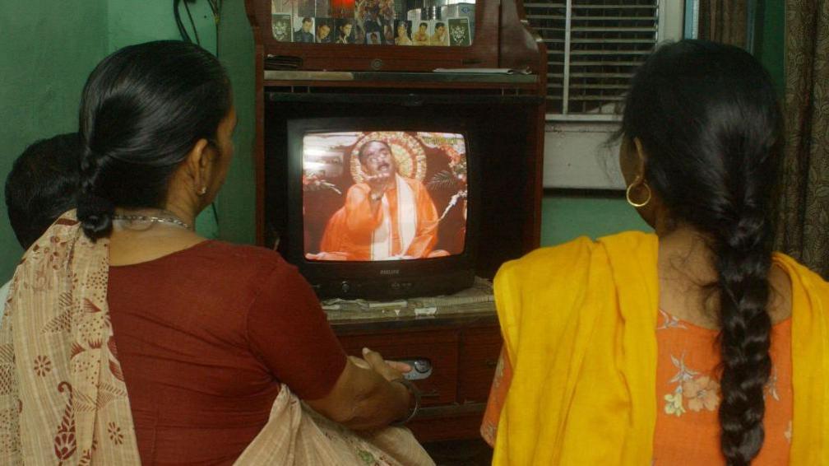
will need to grip the television set, how wide is it
Measure in metres. 0.48
Please identify which of the orange floral kurta and the television set is nearest the camera. orange floral kurta
Let me know the depth of the silver necklace. Measure in metres. 2.19
I need the length of the maroon blouse sleeve. Measure in metres. 0.21
Tell me the distance from the viewpoint to the maroon blouse sleeve. Measure in metres. 2.16
